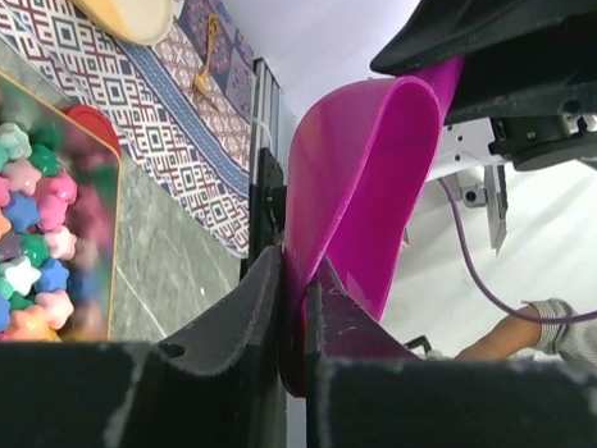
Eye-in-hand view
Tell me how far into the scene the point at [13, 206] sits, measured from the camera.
30.4cm
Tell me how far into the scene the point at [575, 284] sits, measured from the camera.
140.4cm
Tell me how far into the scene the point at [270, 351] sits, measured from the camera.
7.7cm
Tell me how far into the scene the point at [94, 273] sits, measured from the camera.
33.6cm
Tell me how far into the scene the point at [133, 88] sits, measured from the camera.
47.5cm
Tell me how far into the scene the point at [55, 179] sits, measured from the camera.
34.2cm
